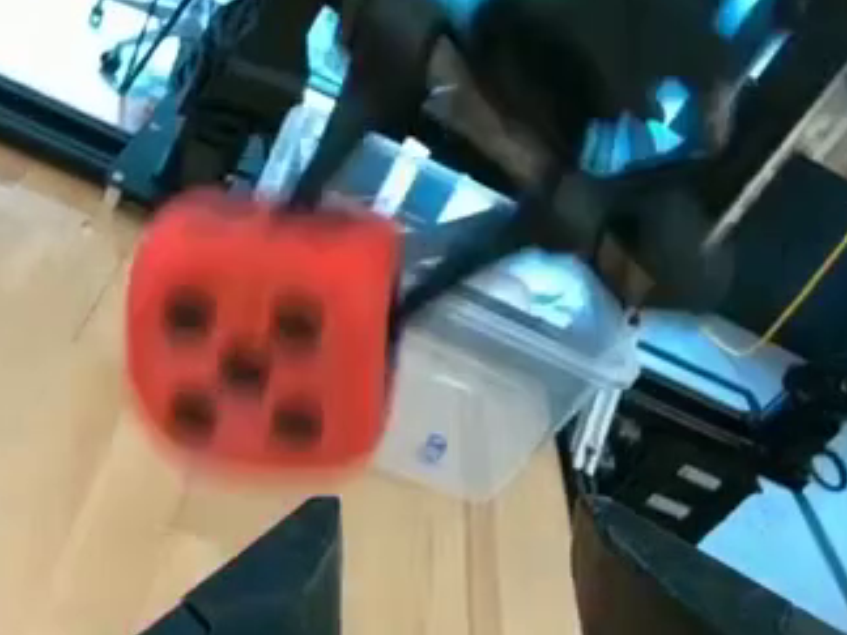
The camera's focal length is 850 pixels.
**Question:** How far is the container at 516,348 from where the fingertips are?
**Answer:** 425 millimeters

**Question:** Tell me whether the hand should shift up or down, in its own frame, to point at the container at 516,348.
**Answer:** down

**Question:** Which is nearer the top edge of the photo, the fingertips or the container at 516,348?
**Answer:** the container at 516,348

